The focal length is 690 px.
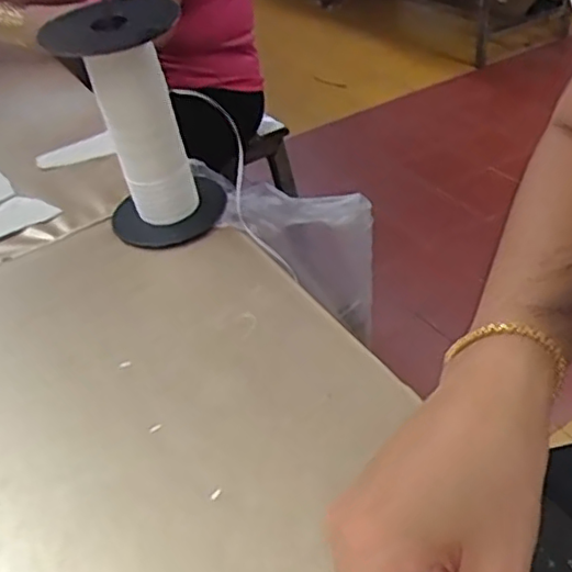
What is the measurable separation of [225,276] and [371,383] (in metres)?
0.157

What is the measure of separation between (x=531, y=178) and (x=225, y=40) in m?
0.768

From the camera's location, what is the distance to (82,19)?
481 millimetres

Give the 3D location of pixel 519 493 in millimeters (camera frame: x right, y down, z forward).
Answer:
(80, 71, 235)

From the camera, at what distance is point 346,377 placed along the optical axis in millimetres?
419

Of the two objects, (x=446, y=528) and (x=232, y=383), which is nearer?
(x=446, y=528)

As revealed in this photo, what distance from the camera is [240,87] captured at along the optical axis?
1.108m

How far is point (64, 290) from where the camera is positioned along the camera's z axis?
0.528 m

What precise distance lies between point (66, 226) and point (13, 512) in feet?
0.919

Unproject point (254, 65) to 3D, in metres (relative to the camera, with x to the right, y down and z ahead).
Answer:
(-0.051, -0.354, 1.117)

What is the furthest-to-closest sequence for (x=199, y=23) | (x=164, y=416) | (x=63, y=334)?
(x=199, y=23), (x=63, y=334), (x=164, y=416)

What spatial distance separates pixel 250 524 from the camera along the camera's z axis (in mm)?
351

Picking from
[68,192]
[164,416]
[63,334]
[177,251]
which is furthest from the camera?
[68,192]

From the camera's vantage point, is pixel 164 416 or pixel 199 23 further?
pixel 199 23

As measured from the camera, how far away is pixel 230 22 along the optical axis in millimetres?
1045

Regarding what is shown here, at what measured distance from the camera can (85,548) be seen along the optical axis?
35.3cm

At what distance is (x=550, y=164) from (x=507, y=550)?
0.718 ft

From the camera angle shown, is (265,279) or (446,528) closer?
(446,528)

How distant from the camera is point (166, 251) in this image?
549mm

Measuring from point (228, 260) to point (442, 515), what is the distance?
0.337 meters

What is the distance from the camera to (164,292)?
510mm

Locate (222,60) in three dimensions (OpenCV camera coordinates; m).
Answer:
(-0.096, -0.343, 1.060)

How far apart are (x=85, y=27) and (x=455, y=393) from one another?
0.363 metres
